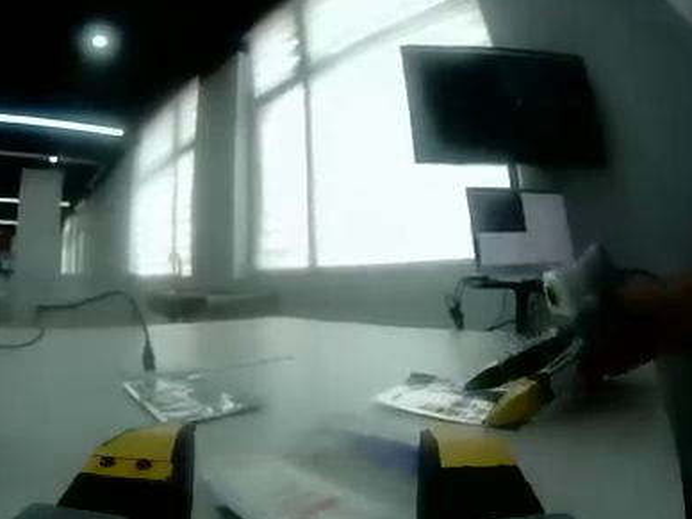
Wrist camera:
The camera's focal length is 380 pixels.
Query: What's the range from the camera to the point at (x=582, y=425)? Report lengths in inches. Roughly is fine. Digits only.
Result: 11
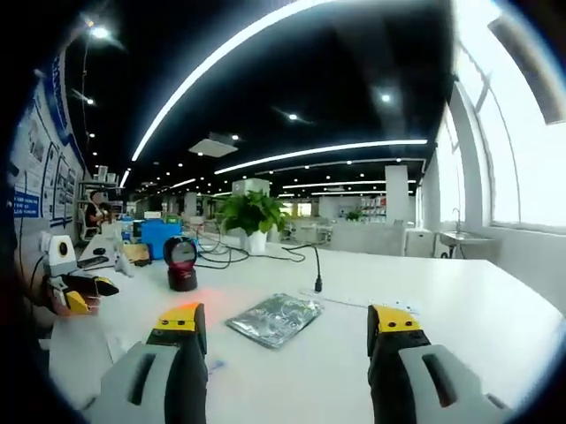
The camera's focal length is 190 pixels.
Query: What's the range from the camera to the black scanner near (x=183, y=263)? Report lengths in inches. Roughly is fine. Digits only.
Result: 15
